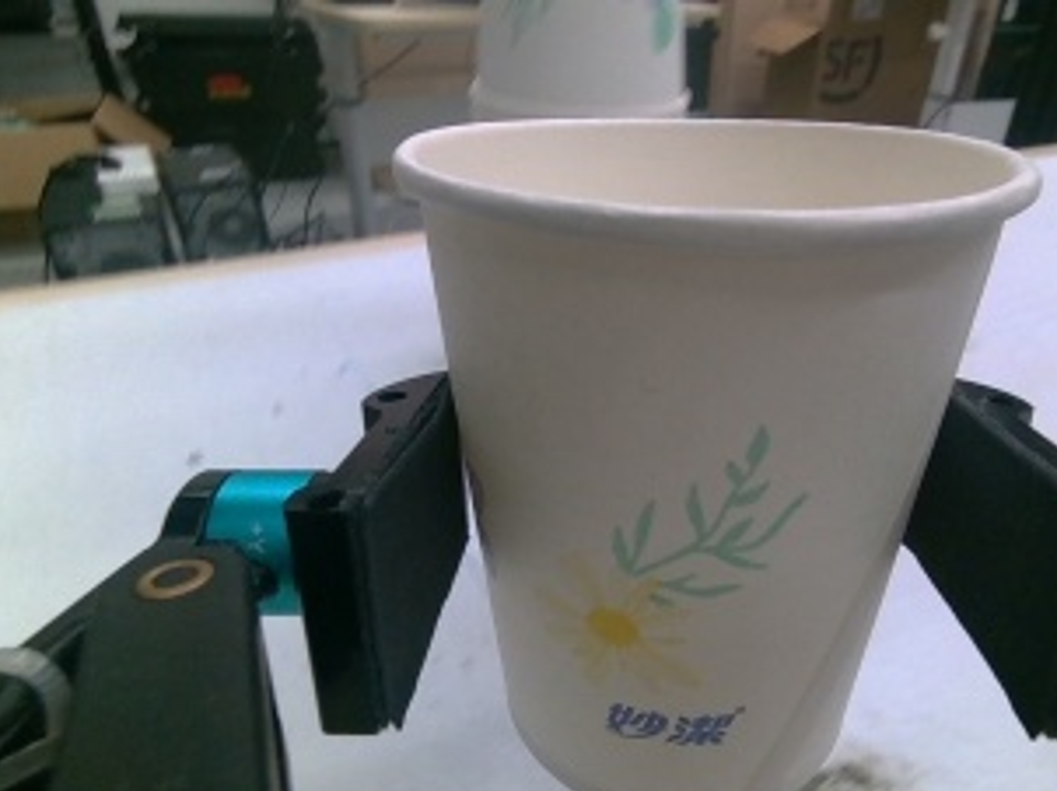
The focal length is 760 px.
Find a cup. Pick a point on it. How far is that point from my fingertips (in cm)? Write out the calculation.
Where the fingertips would meet: pixel (684, 469), depth: about 11.4 cm
Cup: pixel (575, 61), depth: about 22.1 cm
Forward = object depth - fingertip depth = 22.1 - 11.4 = 10.7 cm
Right of the fingertips: about -2.3 cm
Down from the fingertips: about -11.2 cm
Distance = sqrt(forward^2 + right^2 + down^2) = sqrt(10.7^2 + (-2.3)^2 + (-11.2)^2) = 15.7 cm
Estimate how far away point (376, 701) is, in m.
0.076
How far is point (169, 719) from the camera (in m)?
0.051
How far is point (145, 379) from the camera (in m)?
0.279
